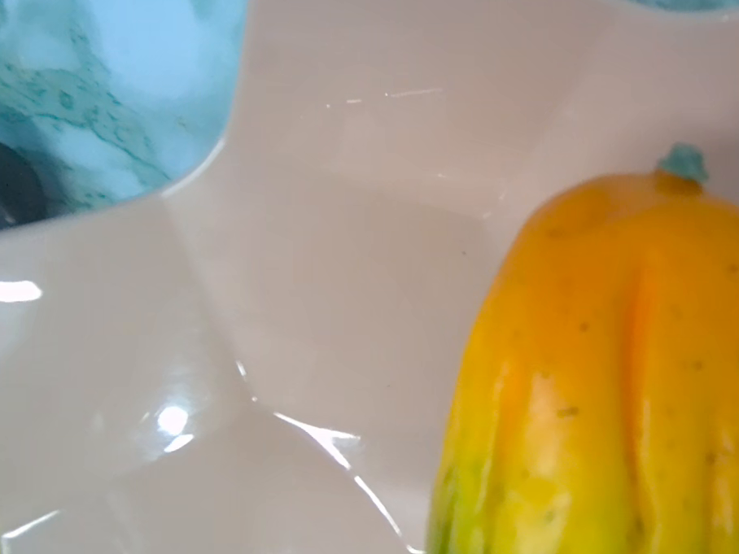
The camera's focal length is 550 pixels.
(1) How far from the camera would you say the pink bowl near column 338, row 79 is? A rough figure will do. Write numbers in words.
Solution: Ten centimetres
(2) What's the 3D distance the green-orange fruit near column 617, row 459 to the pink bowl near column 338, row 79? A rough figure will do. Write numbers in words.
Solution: Eight centimetres
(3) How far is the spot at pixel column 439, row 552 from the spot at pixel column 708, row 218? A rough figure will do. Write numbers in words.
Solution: Five centimetres
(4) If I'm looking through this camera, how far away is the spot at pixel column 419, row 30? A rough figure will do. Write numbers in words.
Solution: Ten centimetres
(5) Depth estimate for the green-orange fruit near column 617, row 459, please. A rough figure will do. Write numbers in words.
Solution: Five centimetres
